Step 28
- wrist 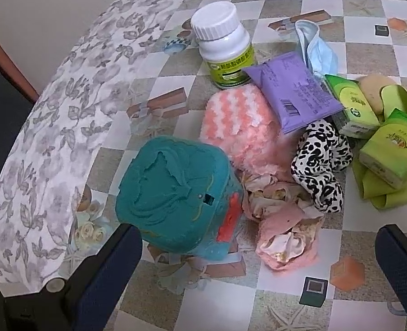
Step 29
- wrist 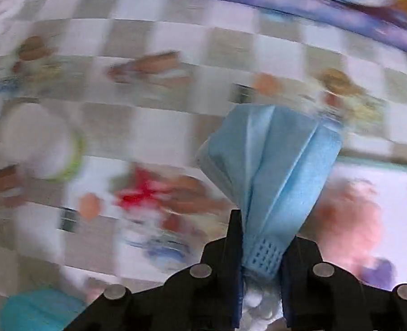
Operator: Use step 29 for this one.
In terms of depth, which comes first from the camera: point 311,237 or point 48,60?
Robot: point 311,237
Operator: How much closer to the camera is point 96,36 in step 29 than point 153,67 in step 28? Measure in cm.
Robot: 10.1cm
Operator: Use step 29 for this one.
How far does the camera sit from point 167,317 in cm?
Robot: 6.3cm
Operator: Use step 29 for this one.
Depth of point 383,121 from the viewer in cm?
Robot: 32.1cm
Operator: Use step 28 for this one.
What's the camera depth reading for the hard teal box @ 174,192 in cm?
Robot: 19.0cm
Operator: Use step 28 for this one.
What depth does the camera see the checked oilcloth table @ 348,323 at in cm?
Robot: 17.6cm
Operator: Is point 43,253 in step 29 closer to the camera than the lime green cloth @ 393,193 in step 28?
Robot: no
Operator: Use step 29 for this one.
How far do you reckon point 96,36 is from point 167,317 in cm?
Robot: 35.4cm
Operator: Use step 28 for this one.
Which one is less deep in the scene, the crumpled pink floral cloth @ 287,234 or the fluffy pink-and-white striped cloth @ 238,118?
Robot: the crumpled pink floral cloth
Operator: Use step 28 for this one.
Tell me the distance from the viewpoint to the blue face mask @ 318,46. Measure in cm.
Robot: 27.6cm
